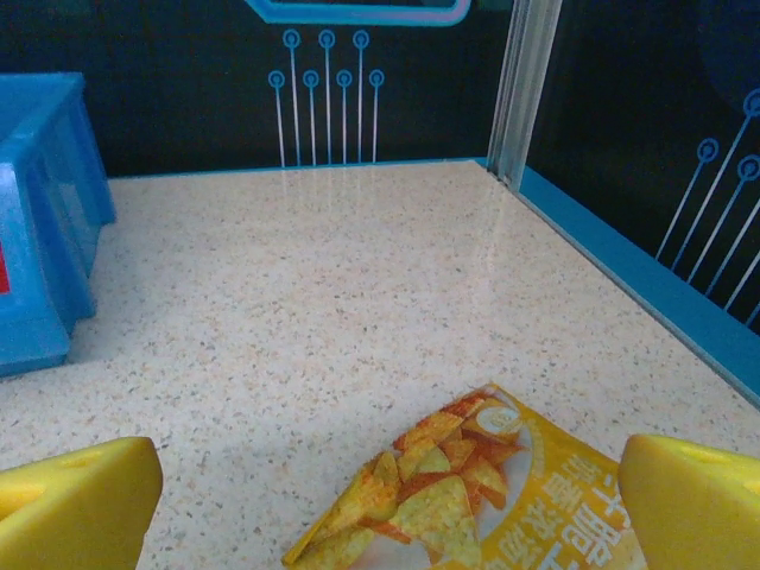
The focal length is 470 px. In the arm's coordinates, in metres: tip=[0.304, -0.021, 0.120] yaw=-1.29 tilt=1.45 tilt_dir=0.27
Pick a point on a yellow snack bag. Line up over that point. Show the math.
Yellow snack bag: at (475, 505)
Where the gripper would land: below the picture
Gap right in the picture ≈ 0.037 m
Gap up in the picture ≈ 0.041 m
Picture right, in the arm's axes = (cos(yaw), sin(yaw)) = (cos(-1.29), sin(-1.29)) = (0.277, -0.961)
Picture up, in the arm's axes = (-sin(yaw), cos(yaw)) = (0.961, 0.277)
Move = gap right × picture right + gap up × picture up = 0.037 × (0.277, -0.961) + 0.041 × (0.961, 0.277) = (0.050, -0.024) m
New position = tip + move = (0.304, -0.021) + (0.050, -0.024) = (0.354, -0.045) m
Length of the move = √(0.050² + (-0.024)²) = 0.055 m
Already lined up (within 0.02 m)? 0.055 ≥ 0.02, so no
